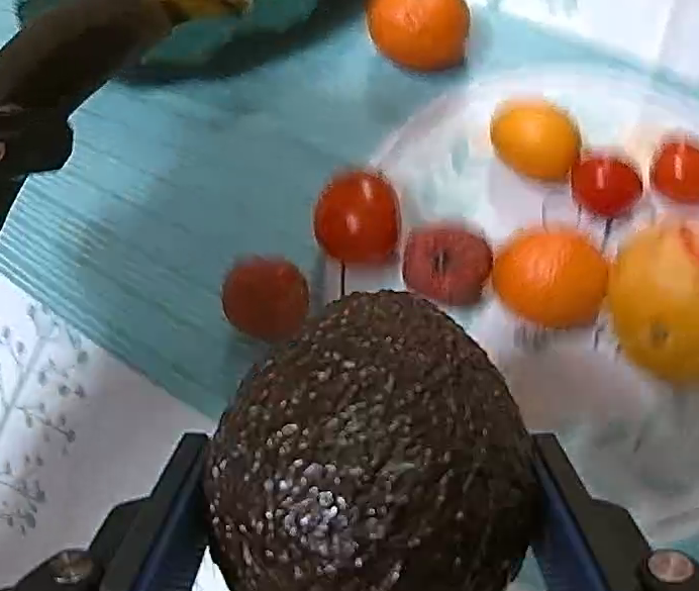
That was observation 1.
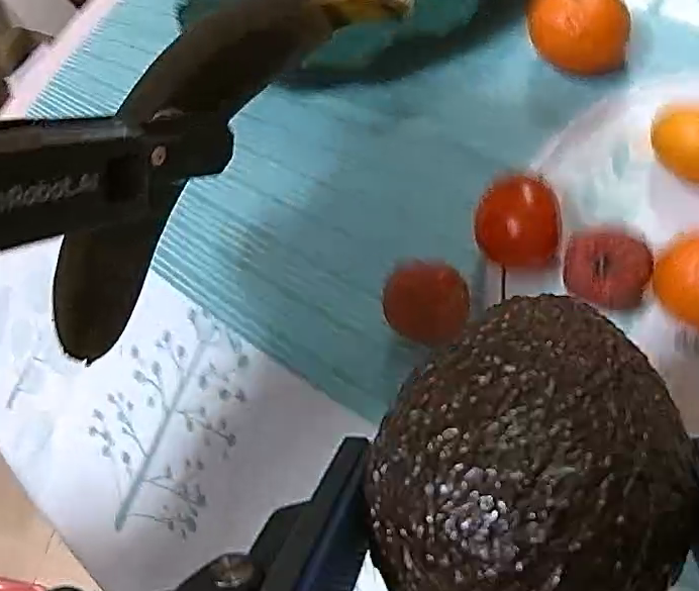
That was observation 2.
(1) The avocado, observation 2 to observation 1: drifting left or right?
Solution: Left.
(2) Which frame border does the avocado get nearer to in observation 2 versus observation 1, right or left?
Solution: Right.
